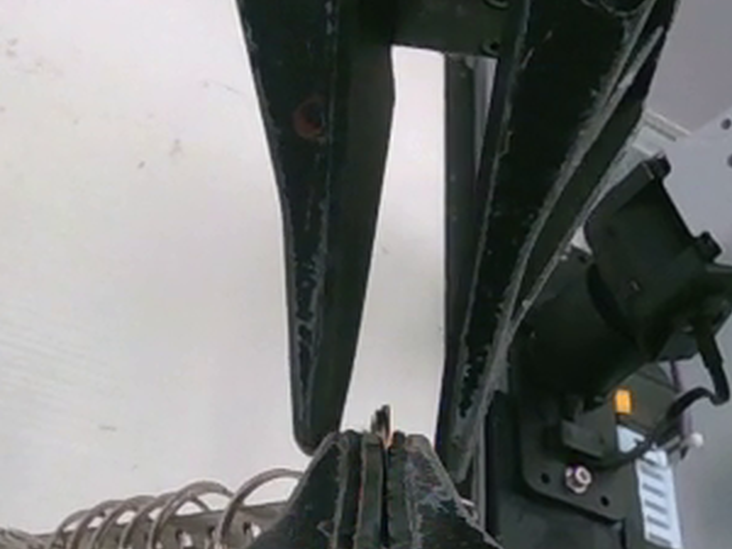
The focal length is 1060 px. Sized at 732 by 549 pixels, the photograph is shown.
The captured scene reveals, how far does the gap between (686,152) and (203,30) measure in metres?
0.297

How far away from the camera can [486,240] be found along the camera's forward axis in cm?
14.8

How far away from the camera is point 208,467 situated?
0.460 m

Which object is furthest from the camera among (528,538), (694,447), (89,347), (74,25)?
(694,447)

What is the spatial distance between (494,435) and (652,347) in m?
0.096

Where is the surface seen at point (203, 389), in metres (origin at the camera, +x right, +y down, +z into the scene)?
(-0.073, 0.052, 0.483)

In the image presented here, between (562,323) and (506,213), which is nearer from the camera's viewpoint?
(506,213)

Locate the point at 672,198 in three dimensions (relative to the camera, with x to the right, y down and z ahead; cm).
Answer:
(14.5, -3.6, 50.2)

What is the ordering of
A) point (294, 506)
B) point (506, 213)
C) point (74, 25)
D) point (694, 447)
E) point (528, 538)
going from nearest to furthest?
point (294, 506)
point (506, 213)
point (528, 538)
point (74, 25)
point (694, 447)

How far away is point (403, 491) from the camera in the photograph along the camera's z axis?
11.5cm

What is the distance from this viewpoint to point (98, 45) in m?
0.582

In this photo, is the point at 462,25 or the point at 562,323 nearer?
the point at 462,25

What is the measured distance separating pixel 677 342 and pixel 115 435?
0.978 feet

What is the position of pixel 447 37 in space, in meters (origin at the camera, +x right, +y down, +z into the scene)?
(0.012, -0.034, 0.155)

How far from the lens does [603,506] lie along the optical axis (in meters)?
0.570

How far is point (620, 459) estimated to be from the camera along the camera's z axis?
1.949 ft

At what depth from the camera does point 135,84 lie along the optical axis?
1.896ft

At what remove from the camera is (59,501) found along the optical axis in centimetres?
41.7

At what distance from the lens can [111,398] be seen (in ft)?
1.498

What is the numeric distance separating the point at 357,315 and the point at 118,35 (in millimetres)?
465

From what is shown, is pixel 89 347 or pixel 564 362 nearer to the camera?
pixel 89 347

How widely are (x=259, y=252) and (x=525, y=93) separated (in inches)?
16.54

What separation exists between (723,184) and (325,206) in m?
0.367
